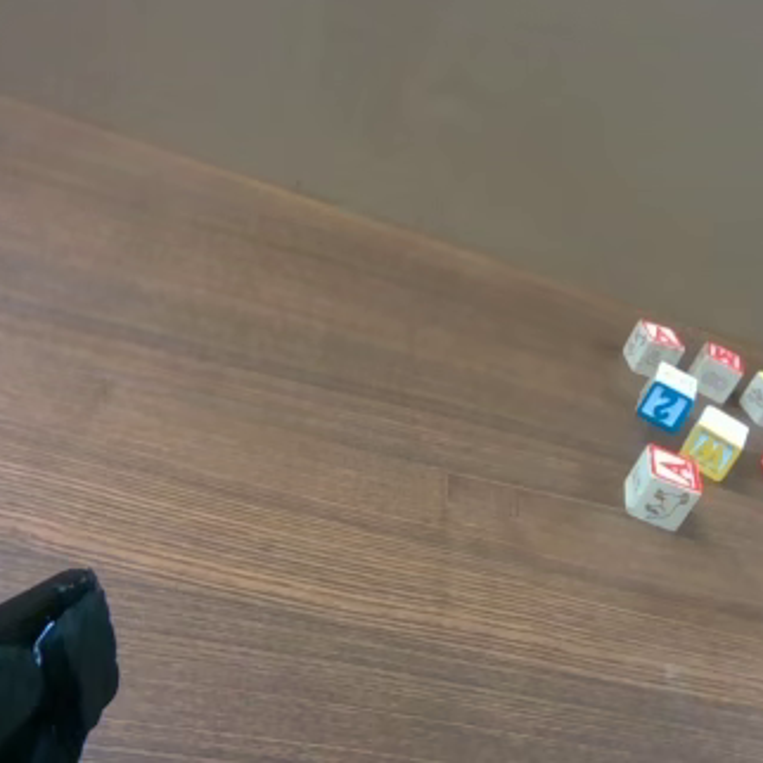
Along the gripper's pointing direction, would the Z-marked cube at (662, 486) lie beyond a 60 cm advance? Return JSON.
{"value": false}
